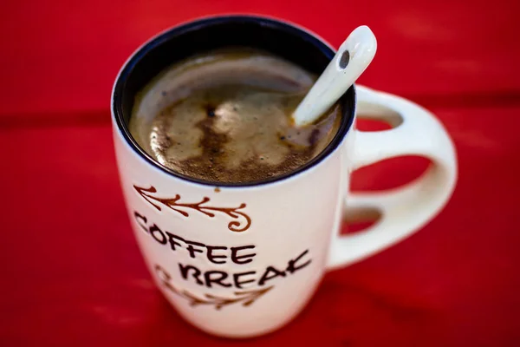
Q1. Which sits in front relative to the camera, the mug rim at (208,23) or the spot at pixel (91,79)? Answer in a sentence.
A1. Of the mug rim at (208,23) and the spot at pixel (91,79), the camera is closer to the mug rim at (208,23).

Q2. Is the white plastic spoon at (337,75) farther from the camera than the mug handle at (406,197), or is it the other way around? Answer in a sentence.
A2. Between the white plastic spoon at (337,75) and the mug handle at (406,197), the one lying at greater depth is the mug handle.

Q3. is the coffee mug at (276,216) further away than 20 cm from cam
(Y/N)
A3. Y

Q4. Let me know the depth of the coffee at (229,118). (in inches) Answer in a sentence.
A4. Seen from the camera, the coffee at (229,118) lies at a depth of 13.3 in.

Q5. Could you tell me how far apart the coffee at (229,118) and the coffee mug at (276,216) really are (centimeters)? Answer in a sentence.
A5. The direct distance between the coffee at (229,118) and the coffee mug at (276,216) works out to 5.6 cm.

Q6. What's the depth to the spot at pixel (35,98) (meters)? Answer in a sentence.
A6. Relative to the camera, the spot at pixel (35,98) sits at a depth of 0.441 m.

